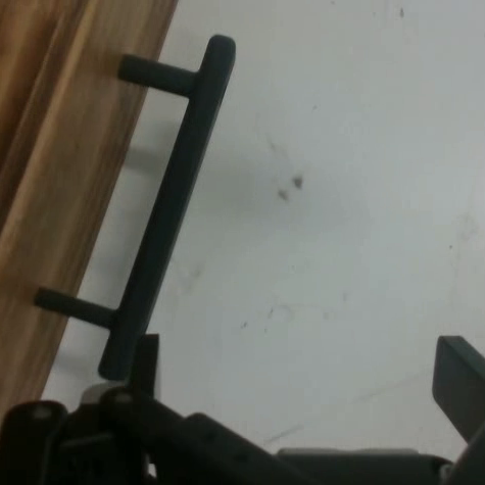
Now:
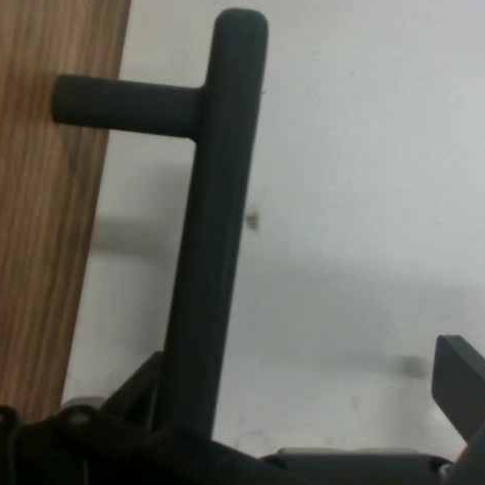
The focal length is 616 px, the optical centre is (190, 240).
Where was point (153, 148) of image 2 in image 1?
[242, 130]
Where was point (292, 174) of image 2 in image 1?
[326, 158]
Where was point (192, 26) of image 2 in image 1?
[277, 59]
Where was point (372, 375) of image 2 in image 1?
[356, 282]
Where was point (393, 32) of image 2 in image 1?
[399, 82]
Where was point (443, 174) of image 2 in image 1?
[416, 171]
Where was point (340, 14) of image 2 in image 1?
[369, 67]
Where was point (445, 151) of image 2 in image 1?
[419, 158]
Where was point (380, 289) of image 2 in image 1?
[368, 233]
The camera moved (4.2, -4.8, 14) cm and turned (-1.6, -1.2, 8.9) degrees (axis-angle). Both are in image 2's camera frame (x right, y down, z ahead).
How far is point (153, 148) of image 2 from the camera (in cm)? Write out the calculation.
Same point in image 1: (242, 130)
Lens distortion: small
Corrected for the turn = (242, 130) rotated by (1.6, 1.2, -8.9) degrees = (236, 104)
Disparity in x = 236 - 153 = 83 px
Pixels from centre = 236 - 190 = 46 px
Depth = (focal length · move right - pixels from centre · move ahead) / disparity = (616 · 4.2 - 46 · 14) / 83 = (2587.2 - 644) / 83 = 1943.2 / 83 = 23.4 cm
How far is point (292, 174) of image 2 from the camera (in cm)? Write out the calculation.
Same point in image 1: (326, 158)
Lens distortion: small
Corrected for the turn = (326, 158) rotated by (1.6, 1.2, -8.9) degrees = (324, 119)
Disparity in y = 119 - 174 = -55 px
Pixels from centre = 119 - 240 = -121 px
Depth = (focal length · move down - pixels from centre · move ahead) / disparity = (616 · (-4.8) - (-121) · 14) / (-55) = (-2956.8 - (-1694)) / (-55) = -1262.8 / (-55) = 23.0 cm
